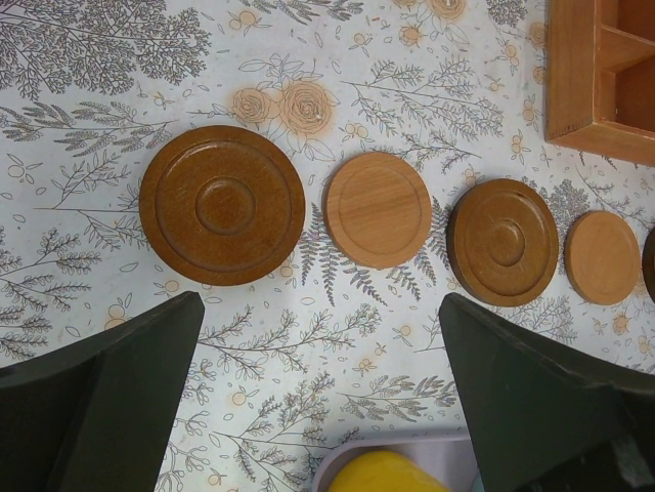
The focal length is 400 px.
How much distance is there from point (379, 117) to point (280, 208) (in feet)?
0.37

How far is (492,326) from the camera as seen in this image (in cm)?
10.8

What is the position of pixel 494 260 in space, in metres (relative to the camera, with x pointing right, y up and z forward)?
(0.139, -0.008, 0.335)

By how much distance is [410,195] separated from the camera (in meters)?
0.31

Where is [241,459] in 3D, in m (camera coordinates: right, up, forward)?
(-0.061, -0.142, 0.270)

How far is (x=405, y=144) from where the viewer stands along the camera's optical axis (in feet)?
1.06

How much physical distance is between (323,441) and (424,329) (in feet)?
0.37

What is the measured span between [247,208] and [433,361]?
0.618 feet

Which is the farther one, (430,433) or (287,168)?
(430,433)

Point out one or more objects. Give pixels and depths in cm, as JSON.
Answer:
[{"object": "dark ringed coaster", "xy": [222, 205], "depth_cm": 27.0}, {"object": "tan coaster", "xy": [378, 210], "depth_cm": 30.6}]

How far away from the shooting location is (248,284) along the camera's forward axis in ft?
0.92

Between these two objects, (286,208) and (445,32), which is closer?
(286,208)

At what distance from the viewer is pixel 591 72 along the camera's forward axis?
33.0 centimetres

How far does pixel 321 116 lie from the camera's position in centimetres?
30.4

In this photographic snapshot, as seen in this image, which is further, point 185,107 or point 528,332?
point 185,107

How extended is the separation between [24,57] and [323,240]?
0.736 feet

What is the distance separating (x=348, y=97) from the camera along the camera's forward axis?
312 millimetres

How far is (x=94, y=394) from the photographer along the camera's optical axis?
3.21 inches
